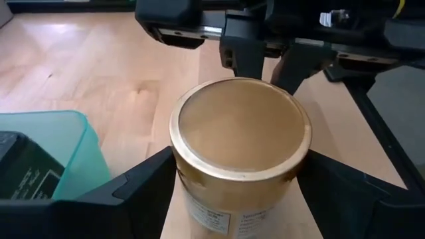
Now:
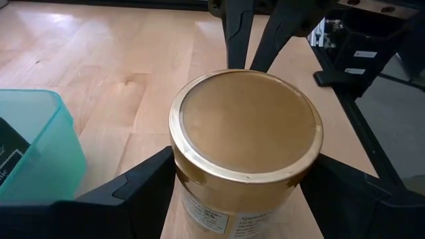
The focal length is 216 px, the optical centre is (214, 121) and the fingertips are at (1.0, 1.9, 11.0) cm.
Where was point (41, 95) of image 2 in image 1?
[67, 116]
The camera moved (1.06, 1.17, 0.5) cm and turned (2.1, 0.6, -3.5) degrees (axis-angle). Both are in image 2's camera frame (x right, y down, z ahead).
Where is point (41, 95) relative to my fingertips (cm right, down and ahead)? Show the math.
In image 1: (67, 116)
Lens distortion: small
Corrected for the turn = (67, 116) rotated by (-2.1, -0.6, 3.5) degrees = (64, 115)
Shift in x = 64 - 41 = 23 px
Pixels from centre = 64 - 214 = -150 px
Depth = (focal length * move right - pixels from centre * move ahead) / shift = (216 * 1.06 - (-150) * 0.5) / 23 = (228.96 - (-75)) / 23 = 303.96 / 23 = 13.2 cm
Right of the camera = (x - centre x) * depth / focal length = (41 - 214) * 13.2 / 216 = -10.6 cm
Down from the camera = (y - centre y) * depth / focal length = (95 - 121) * 13.2 / 216 = -1.6 cm
From the fingertips = (right, down, depth) - fingertips = (-10.6, -1.6, 13.2) - (1.0, 1.9, 11.0) = (-11.6, -3.5, 2.2) cm
Between the fingers? no
